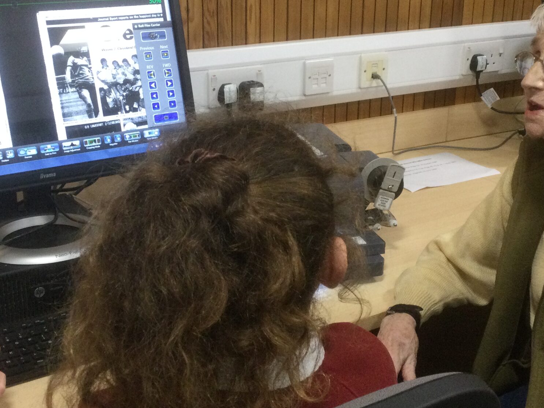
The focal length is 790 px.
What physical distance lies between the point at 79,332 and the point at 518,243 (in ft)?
2.92

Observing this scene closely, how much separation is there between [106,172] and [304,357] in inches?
29.0

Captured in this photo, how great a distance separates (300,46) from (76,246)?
0.84 m

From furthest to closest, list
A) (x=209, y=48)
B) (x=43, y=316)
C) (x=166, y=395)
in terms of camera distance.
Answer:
(x=209, y=48) > (x=43, y=316) > (x=166, y=395)

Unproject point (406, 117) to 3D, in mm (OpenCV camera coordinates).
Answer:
(373, -240, 2175)

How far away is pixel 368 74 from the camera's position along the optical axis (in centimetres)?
201

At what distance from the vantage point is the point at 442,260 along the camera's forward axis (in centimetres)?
155

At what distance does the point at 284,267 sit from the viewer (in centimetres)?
74

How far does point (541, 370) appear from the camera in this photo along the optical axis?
134 cm

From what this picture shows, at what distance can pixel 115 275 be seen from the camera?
75cm

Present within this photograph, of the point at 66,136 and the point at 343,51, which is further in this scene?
the point at 343,51

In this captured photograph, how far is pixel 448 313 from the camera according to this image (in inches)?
75.6

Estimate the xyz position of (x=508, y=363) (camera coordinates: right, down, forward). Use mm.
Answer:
(461, 311, 1535)

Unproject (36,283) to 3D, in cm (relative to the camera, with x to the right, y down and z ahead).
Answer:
(-37, 12, 126)

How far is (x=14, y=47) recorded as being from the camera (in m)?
1.30

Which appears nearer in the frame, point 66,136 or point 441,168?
point 66,136

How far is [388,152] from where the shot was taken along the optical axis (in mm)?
2184

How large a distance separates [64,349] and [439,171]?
137 cm

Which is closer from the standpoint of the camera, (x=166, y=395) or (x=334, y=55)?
(x=166, y=395)

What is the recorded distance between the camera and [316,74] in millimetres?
1932

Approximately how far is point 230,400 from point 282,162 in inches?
9.2

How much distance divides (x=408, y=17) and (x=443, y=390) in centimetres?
154

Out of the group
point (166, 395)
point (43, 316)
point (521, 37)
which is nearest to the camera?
point (166, 395)
